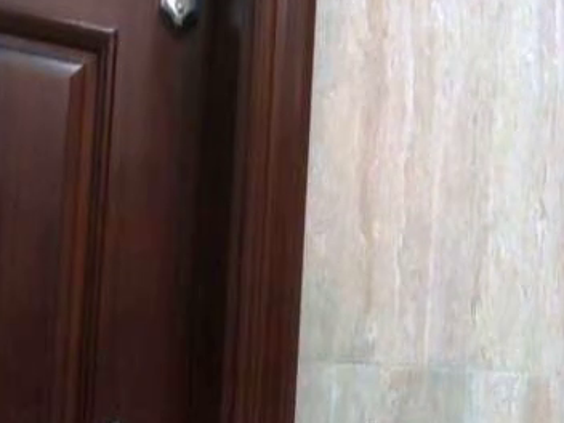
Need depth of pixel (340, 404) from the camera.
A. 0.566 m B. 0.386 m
A.

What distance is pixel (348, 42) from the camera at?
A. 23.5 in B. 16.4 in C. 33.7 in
A.

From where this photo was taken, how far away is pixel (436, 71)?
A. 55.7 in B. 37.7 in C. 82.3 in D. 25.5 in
D.

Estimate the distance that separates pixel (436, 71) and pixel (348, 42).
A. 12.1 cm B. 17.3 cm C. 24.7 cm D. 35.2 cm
A.

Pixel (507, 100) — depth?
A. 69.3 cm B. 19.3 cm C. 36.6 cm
A.

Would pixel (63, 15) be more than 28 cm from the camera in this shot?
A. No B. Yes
B.

